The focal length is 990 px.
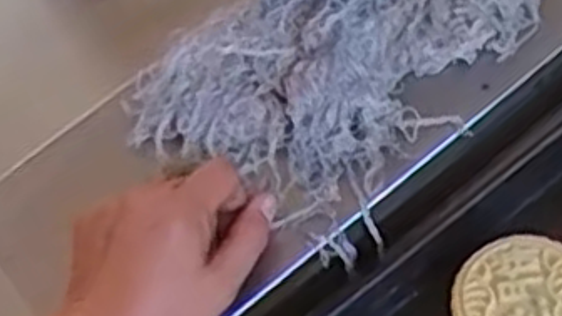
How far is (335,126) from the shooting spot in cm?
53.8

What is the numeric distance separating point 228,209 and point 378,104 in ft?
0.33

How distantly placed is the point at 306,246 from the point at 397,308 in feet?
0.19

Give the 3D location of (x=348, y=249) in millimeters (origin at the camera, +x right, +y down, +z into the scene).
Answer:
(37, 50, 538)

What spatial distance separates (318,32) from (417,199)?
0.11 metres

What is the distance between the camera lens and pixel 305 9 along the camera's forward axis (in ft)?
1.84

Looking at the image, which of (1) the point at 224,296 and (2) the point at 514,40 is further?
(2) the point at 514,40

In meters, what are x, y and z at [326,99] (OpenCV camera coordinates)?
(0.025, -0.032, 0.537)

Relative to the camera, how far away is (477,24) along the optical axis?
1.803 feet

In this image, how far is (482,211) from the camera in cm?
52.2

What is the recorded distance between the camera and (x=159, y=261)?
1.610 feet

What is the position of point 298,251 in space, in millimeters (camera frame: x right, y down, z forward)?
(10, 50, 524)

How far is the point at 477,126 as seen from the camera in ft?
1.79

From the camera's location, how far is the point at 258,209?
52.6cm

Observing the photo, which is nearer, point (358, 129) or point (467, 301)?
point (467, 301)

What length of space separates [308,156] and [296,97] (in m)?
0.03

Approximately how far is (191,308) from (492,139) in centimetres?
20.0

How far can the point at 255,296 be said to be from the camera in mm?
517

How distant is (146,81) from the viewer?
1.938ft

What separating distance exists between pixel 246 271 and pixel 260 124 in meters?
0.09
